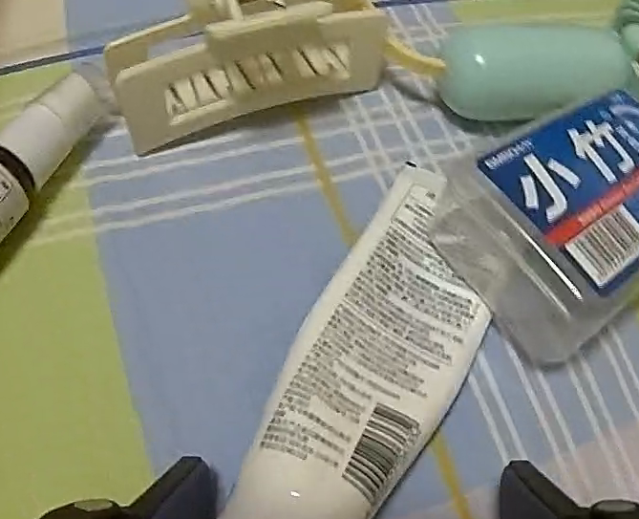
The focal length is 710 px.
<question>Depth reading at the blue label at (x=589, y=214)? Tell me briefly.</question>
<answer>17.2 cm from the camera.</answer>
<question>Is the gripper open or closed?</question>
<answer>The gripper is open.</answer>
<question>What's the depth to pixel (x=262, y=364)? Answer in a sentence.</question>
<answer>It's about 18.1 cm away.</answer>
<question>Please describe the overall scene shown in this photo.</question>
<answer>Several small household items lie on a checked cloth in blue, green and other colours. They include a white squeeze tube printed with text, a clear plastic container with a blue label, a cream clip, a mint-green rounded object and a whitish cylindrical item. Two dark gripper fingertips are visible at the bottom edge.</answer>
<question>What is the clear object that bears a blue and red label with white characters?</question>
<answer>It is a transparent plastic container.</answer>
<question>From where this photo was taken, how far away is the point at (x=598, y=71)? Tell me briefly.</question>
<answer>21.8 cm, roughly.</answer>
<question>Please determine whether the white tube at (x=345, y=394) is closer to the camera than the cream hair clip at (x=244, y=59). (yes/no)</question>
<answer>yes</answer>
